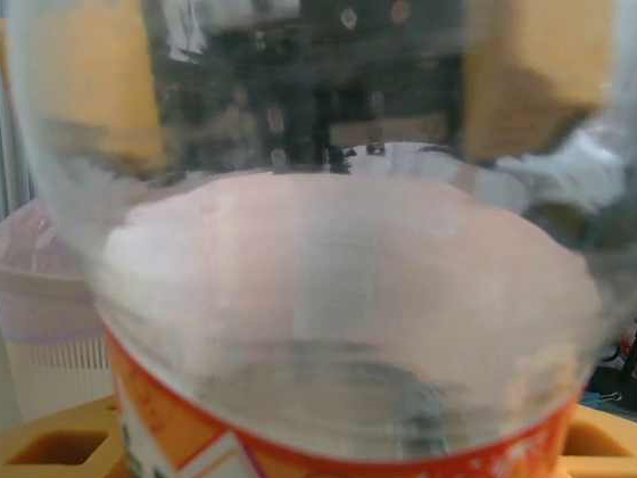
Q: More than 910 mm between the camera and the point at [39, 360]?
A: No.
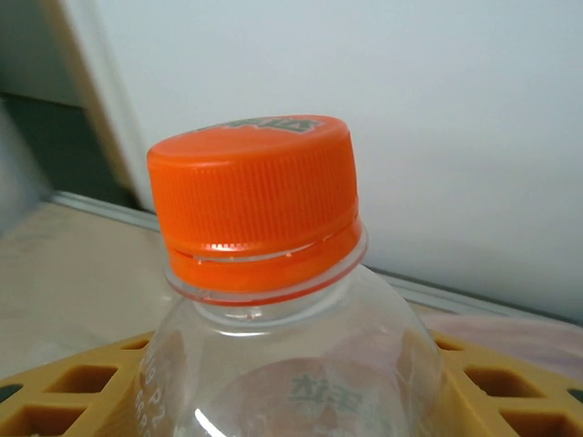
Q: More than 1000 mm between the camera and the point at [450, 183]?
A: No.
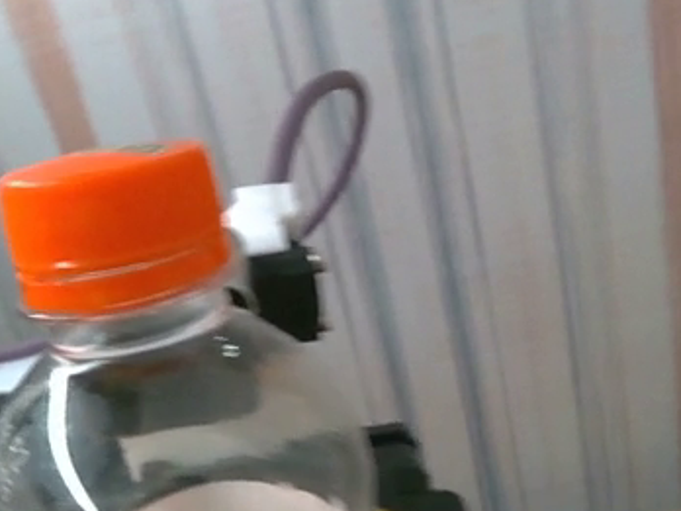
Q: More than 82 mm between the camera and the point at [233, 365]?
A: Yes.
